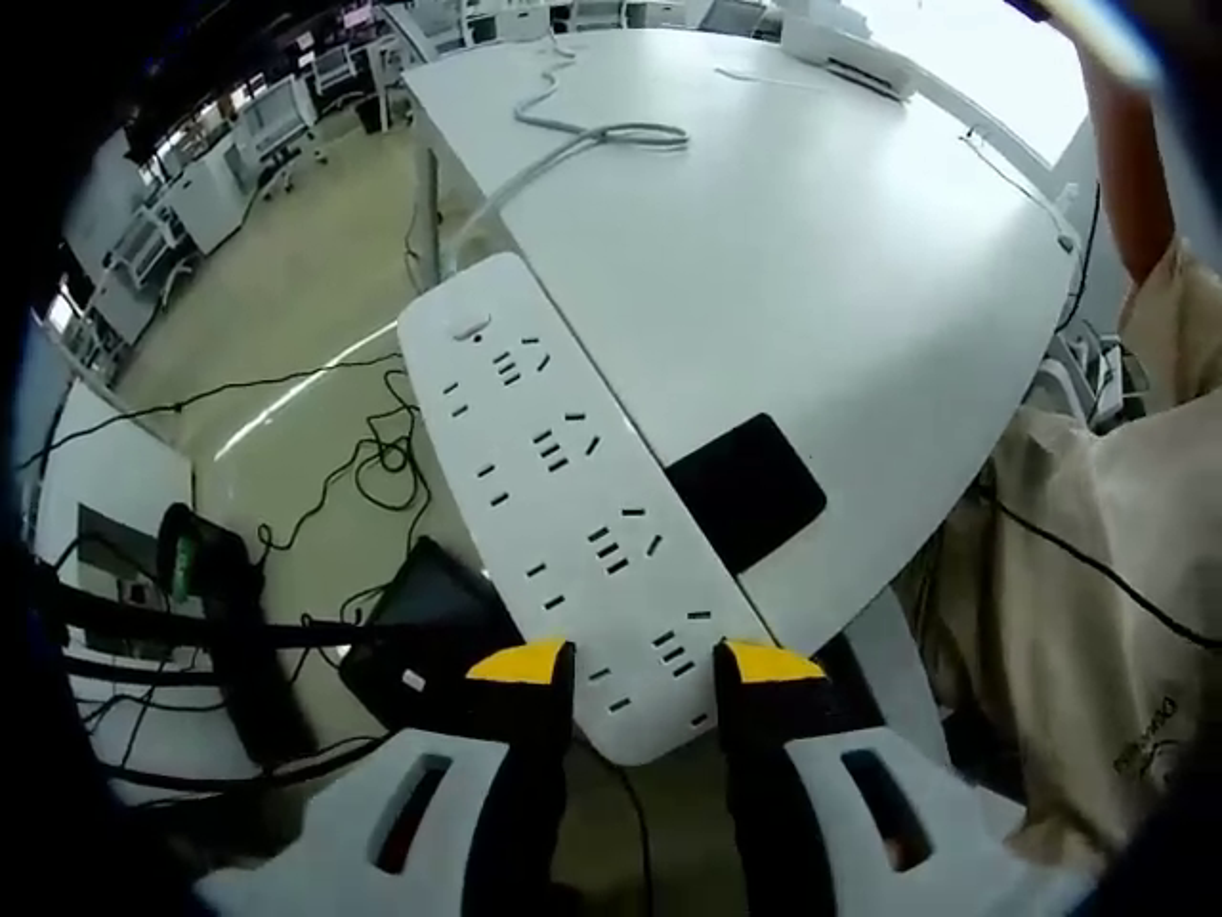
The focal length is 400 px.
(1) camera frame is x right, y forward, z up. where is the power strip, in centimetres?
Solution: (-2.6, 13.8, -1.7)
